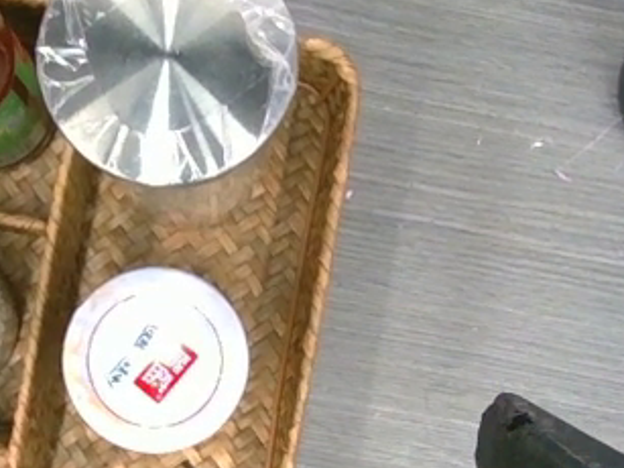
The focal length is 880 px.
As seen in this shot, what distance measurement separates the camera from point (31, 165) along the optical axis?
14.88 inches

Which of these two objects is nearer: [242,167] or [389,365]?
[242,167]

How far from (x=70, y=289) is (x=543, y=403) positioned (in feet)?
0.70

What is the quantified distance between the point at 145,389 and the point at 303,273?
113 millimetres

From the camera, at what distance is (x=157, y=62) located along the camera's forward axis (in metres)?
0.23

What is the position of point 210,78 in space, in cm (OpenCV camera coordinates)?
(-2.7, -4.0, 23.2)

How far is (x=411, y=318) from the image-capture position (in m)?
0.39

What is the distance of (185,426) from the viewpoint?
28.3 cm

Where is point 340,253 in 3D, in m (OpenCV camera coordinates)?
(0.012, 0.009, 0.392)

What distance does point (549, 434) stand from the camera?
0.12 metres

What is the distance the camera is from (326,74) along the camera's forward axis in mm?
353

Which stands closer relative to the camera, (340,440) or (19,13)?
(19,13)

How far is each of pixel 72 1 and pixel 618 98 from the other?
0.879ft

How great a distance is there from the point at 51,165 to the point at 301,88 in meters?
0.11

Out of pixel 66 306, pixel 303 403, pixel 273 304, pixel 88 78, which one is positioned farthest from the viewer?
pixel 273 304

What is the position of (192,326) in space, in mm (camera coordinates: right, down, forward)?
(-40, 31, 286)

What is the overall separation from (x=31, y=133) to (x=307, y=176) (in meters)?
0.12

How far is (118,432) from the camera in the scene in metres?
0.28

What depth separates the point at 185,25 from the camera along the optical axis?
233 millimetres

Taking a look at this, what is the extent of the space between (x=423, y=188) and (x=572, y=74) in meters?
0.08

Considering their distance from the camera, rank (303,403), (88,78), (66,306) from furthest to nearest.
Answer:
(66,306)
(303,403)
(88,78)

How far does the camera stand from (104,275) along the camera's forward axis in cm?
37.8
